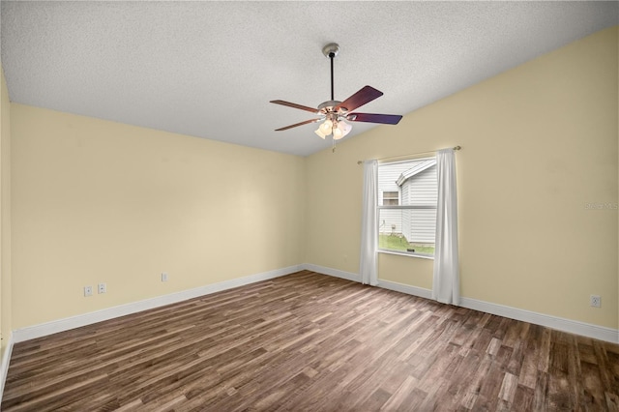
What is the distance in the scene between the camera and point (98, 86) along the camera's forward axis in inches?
104

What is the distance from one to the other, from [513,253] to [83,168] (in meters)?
5.39

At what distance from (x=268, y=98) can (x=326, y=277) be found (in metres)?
3.55

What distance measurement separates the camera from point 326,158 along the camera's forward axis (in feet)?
18.3

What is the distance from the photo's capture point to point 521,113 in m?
3.33

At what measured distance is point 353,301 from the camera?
3992 millimetres

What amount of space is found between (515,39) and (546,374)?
3191 mm

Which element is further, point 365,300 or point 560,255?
point 365,300

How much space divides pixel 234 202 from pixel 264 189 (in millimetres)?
711

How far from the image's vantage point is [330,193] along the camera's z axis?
550 centimetres

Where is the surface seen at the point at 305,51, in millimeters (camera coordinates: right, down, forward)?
(-41, -1464, 2533)

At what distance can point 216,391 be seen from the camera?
204 cm

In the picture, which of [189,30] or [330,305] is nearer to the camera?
[189,30]

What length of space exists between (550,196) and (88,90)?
5.20 m

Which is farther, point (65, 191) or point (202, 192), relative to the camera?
point (202, 192)

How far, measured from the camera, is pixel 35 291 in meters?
2.88

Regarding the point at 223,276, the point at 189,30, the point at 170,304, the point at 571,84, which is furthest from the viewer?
the point at 223,276

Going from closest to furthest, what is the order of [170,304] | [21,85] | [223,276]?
1. [21,85]
2. [170,304]
3. [223,276]

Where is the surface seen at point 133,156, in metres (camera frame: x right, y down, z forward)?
(-2.35, -0.67, 3.57)

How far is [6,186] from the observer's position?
8.31 ft

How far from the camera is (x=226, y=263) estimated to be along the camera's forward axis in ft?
15.1

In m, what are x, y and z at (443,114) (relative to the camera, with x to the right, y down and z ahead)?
(1.99, -1.36, 3.96)

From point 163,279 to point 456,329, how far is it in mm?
3882
